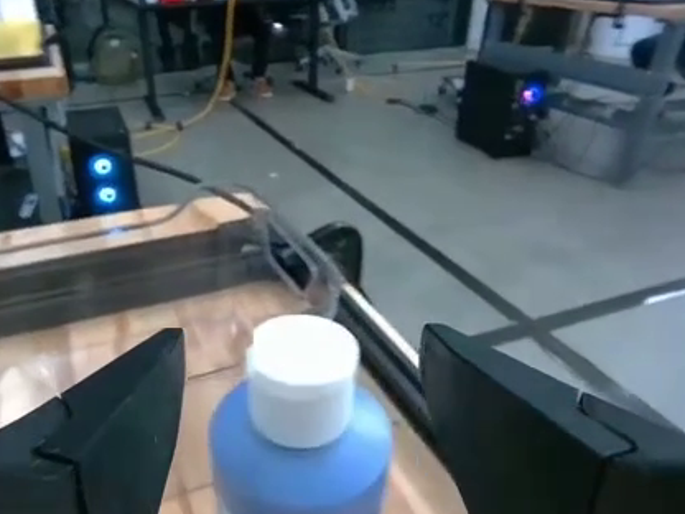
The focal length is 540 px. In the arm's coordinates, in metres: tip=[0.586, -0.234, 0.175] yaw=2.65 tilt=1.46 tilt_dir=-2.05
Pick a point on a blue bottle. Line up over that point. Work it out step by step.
Blue bottle: at (300, 442)
Going straight down, the gripper lands at: (317, 494)
Gap right in the image ≈ -0.004 m
Gap up in the image ≈ 0.008 m
Image right, in the arm's axes = (cos(yaw), sin(yaw)) = (cos(2.65), sin(2.65)) = (-0.882, 0.472)
Image up, in the arm's axes = (-sin(yaw), cos(yaw)) = (-0.472, -0.882)
Move = gap right · image right + gap up · image up = -0.004 · (-0.882, 0.472) + 0.008 · (-0.472, -0.882) = (0.000, -0.009) m
New position = tip + move = (0.586, -0.234) + (0.000, -0.009) = (0.586, -0.243) m
Distance to move = √(0.000² + (-0.009)²) = 0.009 m
Already lined up (within 0.02 m)? 0.009 < 0.02, so yes
